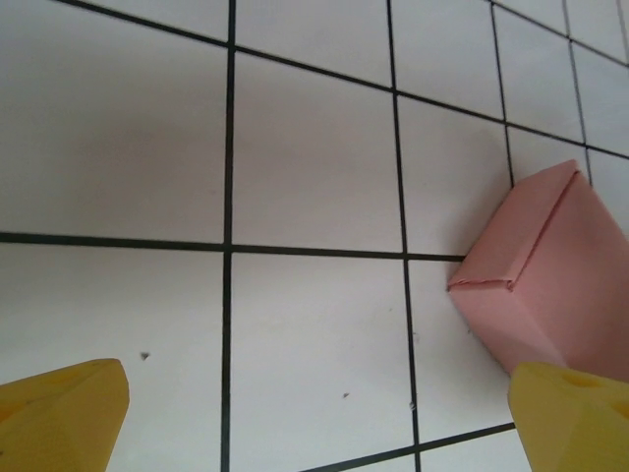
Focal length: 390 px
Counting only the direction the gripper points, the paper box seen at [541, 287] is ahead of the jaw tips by 4 inches.
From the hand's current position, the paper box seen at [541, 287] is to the right.
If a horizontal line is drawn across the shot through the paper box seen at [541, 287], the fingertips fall below it.
